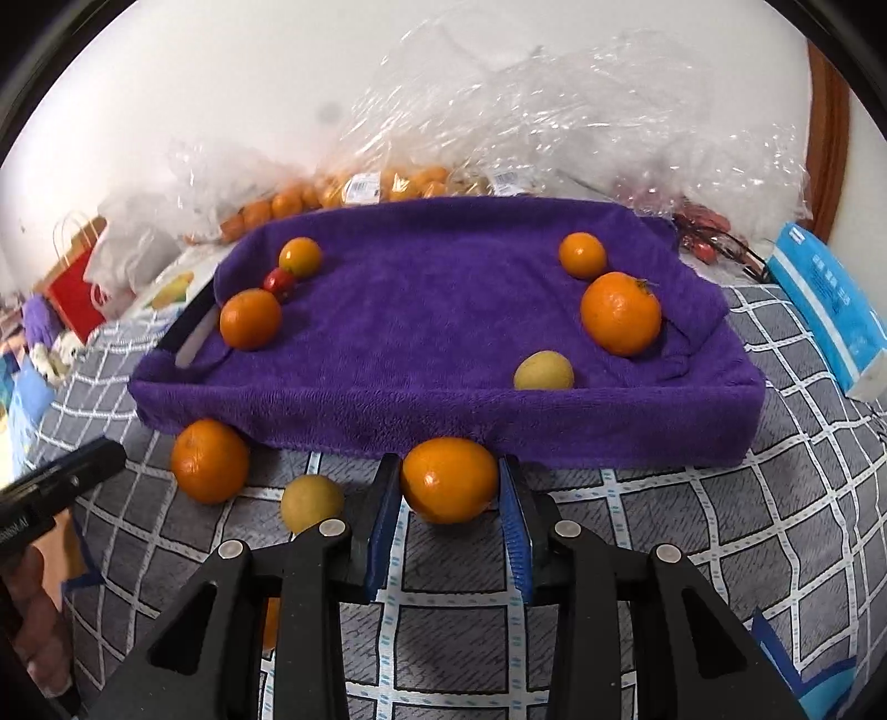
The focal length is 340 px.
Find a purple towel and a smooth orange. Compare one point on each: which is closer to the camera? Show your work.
Purple towel: at (398, 348), depth ≈ 18.2 cm
Smooth orange: at (448, 476), depth ≈ 10.3 cm
Depths: 10.3 < 18.2
Closer to the camera: smooth orange
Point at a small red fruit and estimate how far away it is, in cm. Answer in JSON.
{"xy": [278, 283], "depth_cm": 21.5}
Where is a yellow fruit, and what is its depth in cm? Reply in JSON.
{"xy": [312, 498], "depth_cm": 11.0}
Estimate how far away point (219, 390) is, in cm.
12.6
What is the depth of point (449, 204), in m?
0.26
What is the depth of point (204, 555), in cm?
10.8
